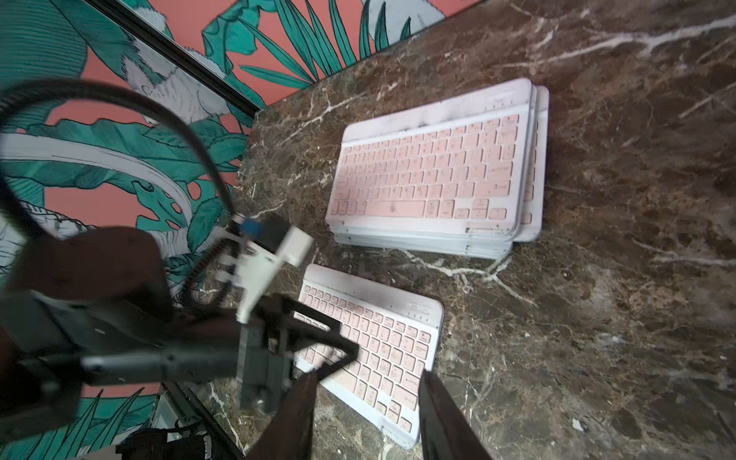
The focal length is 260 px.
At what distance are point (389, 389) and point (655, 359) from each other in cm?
23.3

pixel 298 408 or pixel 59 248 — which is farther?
pixel 59 248

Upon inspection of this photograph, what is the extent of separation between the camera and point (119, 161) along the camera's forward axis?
23.12 inches

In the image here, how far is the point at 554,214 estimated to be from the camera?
0.830 feet

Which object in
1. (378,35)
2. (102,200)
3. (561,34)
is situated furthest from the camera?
(102,200)

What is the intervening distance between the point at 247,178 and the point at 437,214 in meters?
0.585

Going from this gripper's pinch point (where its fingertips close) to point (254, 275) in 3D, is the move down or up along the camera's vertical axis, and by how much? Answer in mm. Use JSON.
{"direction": "up", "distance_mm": 20}

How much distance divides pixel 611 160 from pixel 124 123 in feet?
2.869

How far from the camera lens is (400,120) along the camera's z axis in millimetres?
337

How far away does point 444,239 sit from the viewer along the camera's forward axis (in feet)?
0.911

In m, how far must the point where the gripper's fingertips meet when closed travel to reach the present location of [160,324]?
0.153

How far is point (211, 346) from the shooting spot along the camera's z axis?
19.7cm

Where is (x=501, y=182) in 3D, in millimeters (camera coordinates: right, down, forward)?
(129, -47, 242)

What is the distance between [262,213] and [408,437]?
0.495m

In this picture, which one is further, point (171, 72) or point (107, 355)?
point (171, 72)

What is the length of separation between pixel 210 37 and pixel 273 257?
0.650 m

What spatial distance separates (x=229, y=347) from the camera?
0.656 ft

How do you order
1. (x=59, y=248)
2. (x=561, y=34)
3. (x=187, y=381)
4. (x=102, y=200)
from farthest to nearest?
1. (x=102, y=200)
2. (x=561, y=34)
3. (x=187, y=381)
4. (x=59, y=248)

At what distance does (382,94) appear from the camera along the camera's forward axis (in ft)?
1.489

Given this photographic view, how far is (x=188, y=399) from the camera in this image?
565 millimetres

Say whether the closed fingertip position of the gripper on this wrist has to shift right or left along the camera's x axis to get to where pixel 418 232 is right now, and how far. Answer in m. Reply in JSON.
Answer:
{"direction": "right", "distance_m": 0.061}

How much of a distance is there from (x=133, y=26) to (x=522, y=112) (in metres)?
0.832

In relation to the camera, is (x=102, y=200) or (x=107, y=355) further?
(x=102, y=200)

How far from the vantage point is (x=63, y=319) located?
0.452 ft

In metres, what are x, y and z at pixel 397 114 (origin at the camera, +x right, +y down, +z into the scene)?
(0.044, -0.151, 0.343)

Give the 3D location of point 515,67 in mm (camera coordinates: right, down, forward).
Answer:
(187, -194, 318)

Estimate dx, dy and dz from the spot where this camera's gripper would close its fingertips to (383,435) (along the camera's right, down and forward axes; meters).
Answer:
(0.021, 0.161, 0.199)
